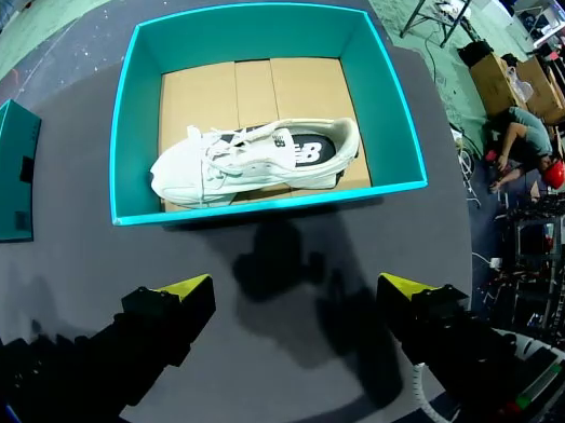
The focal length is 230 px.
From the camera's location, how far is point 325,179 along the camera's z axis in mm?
314

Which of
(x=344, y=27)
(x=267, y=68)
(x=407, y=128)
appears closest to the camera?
(x=407, y=128)

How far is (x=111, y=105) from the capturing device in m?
0.328

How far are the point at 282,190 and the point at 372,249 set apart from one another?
0.186 m

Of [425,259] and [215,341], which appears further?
[425,259]

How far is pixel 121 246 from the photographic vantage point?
322 millimetres

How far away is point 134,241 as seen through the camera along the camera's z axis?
1.070 ft

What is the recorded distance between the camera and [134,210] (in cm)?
24.0

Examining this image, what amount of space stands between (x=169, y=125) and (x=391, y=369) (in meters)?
0.645

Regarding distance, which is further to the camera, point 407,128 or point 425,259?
point 425,259

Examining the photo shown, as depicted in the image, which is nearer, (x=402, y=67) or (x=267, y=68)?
(x=267, y=68)

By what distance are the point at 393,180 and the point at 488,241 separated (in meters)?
1.838

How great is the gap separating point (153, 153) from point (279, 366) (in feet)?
1.365

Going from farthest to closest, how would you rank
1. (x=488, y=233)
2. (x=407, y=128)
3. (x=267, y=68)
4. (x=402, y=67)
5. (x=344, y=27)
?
(x=488, y=233)
(x=402, y=67)
(x=267, y=68)
(x=344, y=27)
(x=407, y=128)

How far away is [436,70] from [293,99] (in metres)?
1.859

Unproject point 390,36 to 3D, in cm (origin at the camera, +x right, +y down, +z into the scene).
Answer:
(86.0, -141.4, 129.1)

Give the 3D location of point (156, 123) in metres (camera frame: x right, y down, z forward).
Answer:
(-0.215, -0.143, 0.322)

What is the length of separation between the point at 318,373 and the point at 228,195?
35.8 centimetres

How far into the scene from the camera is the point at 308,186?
1.038 feet

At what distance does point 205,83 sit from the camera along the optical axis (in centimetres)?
34.5

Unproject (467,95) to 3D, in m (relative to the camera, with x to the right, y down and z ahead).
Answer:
(1.647, -1.017, 1.346)

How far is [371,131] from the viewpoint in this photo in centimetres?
33.8

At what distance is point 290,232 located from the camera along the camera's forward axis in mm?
357
